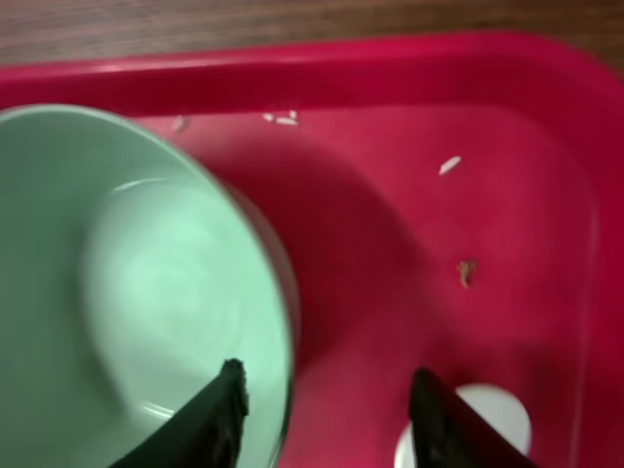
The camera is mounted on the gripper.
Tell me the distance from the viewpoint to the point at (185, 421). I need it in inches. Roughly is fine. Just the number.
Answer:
3
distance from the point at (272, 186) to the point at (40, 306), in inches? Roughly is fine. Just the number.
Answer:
3
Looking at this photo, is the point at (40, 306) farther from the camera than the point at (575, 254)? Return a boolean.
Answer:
true
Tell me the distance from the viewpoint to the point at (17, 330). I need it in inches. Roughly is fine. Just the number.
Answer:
5
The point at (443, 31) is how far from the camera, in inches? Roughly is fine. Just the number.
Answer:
5
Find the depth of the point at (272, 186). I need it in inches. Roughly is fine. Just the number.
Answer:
5
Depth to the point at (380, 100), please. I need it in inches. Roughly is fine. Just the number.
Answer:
5
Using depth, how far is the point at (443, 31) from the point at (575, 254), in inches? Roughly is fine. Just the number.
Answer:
3
